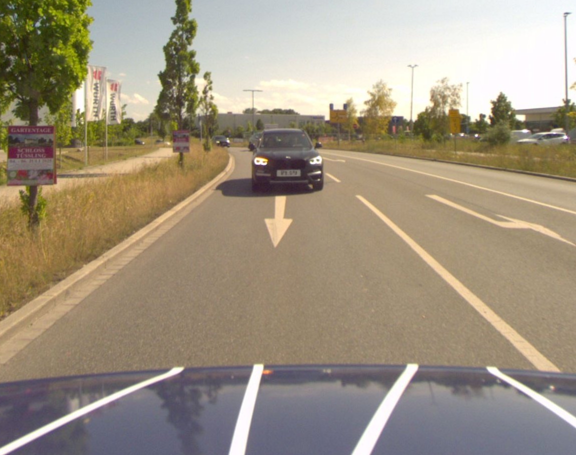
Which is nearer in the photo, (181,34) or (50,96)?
(50,96)

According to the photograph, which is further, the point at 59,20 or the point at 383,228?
the point at 383,228

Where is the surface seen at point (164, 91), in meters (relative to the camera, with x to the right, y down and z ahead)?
(-4.79, -5.16, 16.57)

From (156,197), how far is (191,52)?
9223mm

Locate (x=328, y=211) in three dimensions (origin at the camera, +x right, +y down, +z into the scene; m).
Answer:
(0.79, -0.36, 9.61)

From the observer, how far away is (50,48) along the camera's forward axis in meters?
5.57

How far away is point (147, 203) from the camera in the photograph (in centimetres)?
902

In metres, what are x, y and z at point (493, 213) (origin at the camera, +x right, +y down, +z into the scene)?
(3.98, -0.33, 9.32)

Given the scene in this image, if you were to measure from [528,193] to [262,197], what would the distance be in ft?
22.6

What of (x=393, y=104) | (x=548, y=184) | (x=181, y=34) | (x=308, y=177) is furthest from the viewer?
(x=393, y=104)

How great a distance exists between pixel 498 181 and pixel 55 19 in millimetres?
13958

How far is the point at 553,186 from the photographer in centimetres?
1425

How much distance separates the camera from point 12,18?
5.22 meters

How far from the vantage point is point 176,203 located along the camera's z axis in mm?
9871

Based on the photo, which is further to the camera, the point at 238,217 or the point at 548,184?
the point at 548,184

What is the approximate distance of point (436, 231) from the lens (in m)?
7.70

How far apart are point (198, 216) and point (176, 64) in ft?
29.8

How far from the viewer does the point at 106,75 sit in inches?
1202

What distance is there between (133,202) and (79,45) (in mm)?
3747

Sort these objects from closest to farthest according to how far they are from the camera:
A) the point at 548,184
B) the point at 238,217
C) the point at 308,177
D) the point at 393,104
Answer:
the point at 238,217 → the point at 308,177 → the point at 548,184 → the point at 393,104

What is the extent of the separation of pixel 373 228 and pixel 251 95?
49.2 metres

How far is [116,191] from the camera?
399 inches

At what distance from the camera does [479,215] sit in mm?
9010
